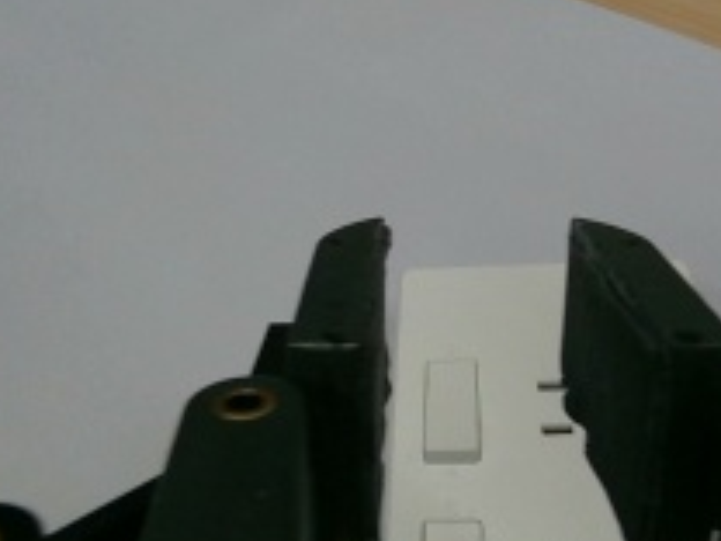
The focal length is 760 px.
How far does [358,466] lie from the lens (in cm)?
7.9

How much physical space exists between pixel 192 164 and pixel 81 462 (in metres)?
0.13

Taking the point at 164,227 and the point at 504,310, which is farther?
the point at 164,227

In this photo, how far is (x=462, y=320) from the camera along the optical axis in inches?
8.37

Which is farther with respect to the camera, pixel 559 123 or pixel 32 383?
pixel 559 123

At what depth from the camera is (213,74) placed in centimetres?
35.0

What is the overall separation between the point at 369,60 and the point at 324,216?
9.8cm

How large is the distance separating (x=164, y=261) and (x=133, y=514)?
216 mm

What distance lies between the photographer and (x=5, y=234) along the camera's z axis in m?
0.30

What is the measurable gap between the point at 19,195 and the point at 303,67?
13.2cm

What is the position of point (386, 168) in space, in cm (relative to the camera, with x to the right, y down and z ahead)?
(1.0, -4.0, 29.3)

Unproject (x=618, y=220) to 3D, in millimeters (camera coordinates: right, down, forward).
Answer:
(91, -18, 260)

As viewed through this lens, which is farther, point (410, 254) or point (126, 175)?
point (126, 175)

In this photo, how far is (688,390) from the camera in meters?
0.07

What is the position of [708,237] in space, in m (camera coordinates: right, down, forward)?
(0.119, -0.011, 0.249)

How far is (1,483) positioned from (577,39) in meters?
0.28

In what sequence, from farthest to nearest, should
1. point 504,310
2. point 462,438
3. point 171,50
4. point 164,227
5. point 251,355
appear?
point 171,50 > point 164,227 > point 251,355 > point 504,310 > point 462,438

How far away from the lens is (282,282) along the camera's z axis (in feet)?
0.86

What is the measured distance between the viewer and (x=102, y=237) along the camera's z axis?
0.29 metres

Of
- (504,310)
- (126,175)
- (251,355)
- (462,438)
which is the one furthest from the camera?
(126,175)

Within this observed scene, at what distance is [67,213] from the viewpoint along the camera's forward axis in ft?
0.99

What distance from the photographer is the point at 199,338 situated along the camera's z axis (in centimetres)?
25.3

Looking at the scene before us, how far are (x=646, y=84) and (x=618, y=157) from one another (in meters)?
0.05
